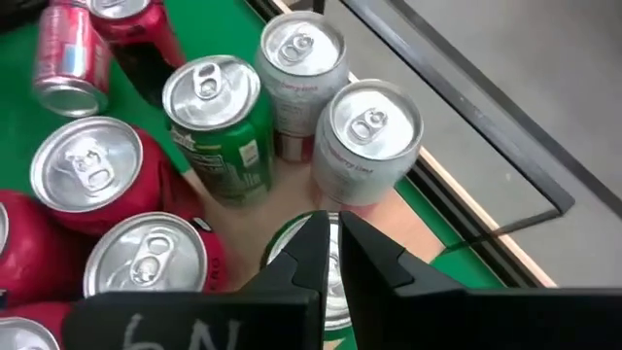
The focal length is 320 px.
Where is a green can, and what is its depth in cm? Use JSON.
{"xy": [221, 131], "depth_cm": 17.7}
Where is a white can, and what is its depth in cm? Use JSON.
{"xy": [370, 125], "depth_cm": 18.1}
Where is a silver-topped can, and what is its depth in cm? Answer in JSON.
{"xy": [152, 256], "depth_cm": 14.9}
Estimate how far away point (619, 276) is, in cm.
117.1
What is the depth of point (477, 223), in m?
0.321
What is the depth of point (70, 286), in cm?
17.4
